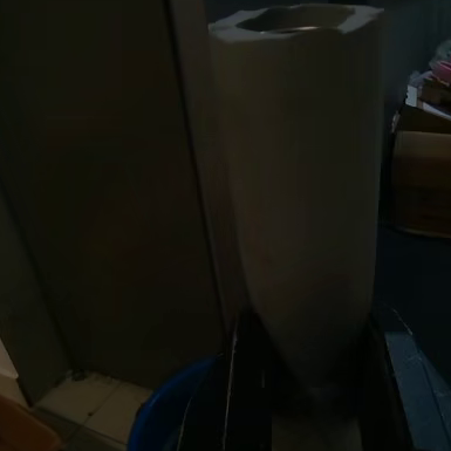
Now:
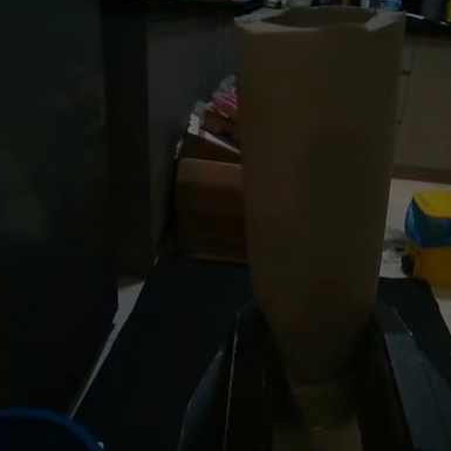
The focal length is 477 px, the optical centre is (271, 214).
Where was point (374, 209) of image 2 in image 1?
on the gripper
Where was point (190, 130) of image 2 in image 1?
[407, 102]
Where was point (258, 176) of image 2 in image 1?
on the gripper
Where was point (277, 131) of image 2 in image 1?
on the gripper
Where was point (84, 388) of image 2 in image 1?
hidden
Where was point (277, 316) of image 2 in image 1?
on the gripper
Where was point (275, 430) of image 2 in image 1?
on the gripper
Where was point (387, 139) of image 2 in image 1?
on the gripper
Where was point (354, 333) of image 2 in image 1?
on the gripper
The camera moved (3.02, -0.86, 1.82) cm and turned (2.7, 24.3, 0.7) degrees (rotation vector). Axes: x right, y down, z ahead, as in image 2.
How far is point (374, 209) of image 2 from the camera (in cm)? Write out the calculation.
Same point in image 1: it moves with the camera, so can't triangulate
Estimated depth: about 7.4 cm
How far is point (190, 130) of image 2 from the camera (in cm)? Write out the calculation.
Same point in image 1: (407, 102)
Lens distortion: small
Corrected for the turn = (407, 102) rotated by (-2.7, -24.3, -0.7) degrees = (199, 128)
Parallax in x = 199 - 190 = 9 px, too small to triangulate
Estimated depth: about 149.9 cm
